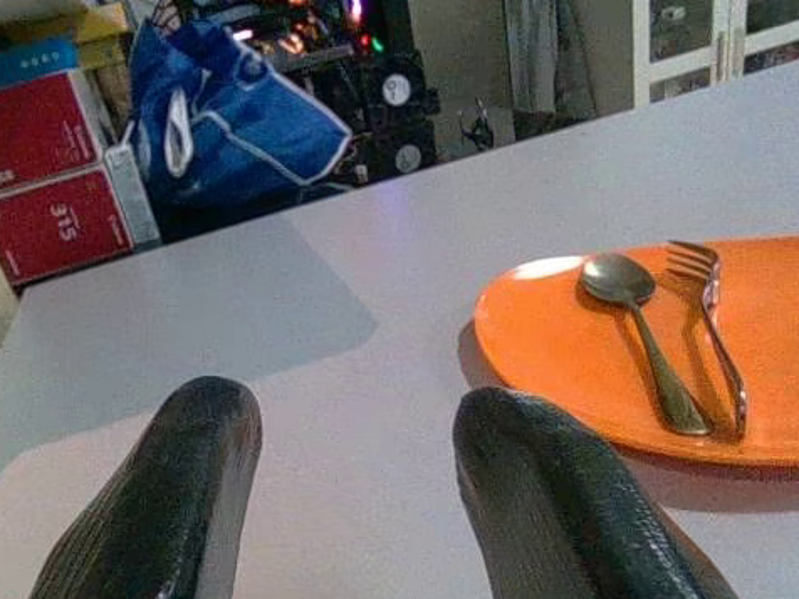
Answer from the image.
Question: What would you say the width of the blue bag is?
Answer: Approx. 0.253m.

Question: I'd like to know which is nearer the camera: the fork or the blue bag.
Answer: The fork.

